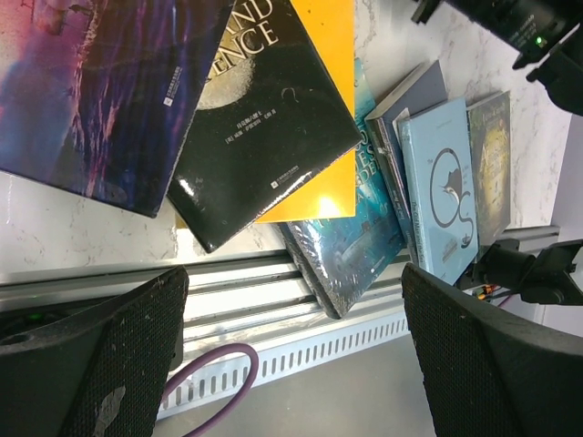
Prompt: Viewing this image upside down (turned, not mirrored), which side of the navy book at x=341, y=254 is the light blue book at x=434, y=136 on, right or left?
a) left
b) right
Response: a) left

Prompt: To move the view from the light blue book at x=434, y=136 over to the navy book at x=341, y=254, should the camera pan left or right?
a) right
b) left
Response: b) left

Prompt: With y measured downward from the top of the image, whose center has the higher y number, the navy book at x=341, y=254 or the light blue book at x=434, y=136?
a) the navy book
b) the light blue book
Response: a) the navy book

